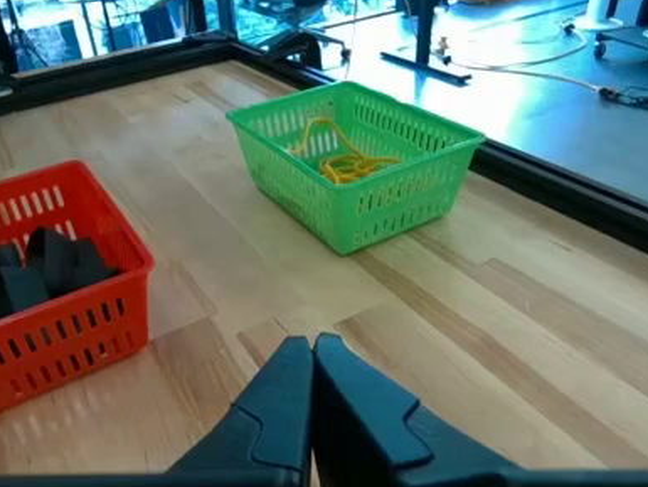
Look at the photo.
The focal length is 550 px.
> whats closer to the camera the spot at pixel 564,112 or the spot at pixel 505,14
Tell me briefly.
I'd say the spot at pixel 564,112.
> Which has more distance from the camera: the spot at pixel 268,51 or the spot at pixel 143,147? Tell me briefly.
The spot at pixel 268,51 sits farther back.
> Please compare the spot at pixel 536,139 and the spot at pixel 401,21 and say which is nearer to the camera. Tell me briefly.
Pretty sure it's the spot at pixel 536,139.
> In this picture, how far from the camera is the spot at pixel 204,204? Tell me briefly.
The depth is 1.3 ft.
> Straight-line distance, the spot at pixel 143,147 to the spot at pixel 564,112? Tell me briefly.
I'd say 8.6 ft.
